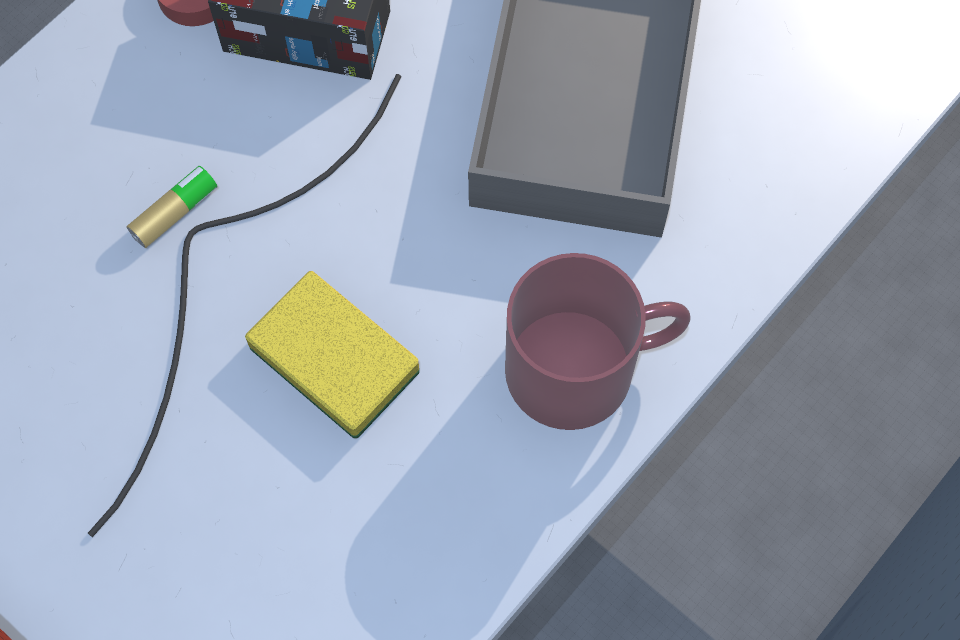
Query: How far is the sponge @ 333,354 from me, looking through this camera?
Result: The camera is 106.3 cm from the sponge @ 333,354.
Query: Which is the far one, the battery @ 172,206 or the spot at pixel 722,459?
Result: My answer is the spot at pixel 722,459.
Query: distance the mug @ 578,339 and the battery @ 172,206
Result: The distance is about 31.0 cm.
Query: What's the camera depth reading for the spot at pixel 238,328?
Result: I'd estimate 109.7 cm.
Query: Estimate, in the real 3D scene, the distance from the spot at pixel 569,366 to the sponge @ 333,354.
Result: Straight line: 16.6 cm.
Query: depth of the mug @ 578,339
Result: It's about 108.8 cm away.
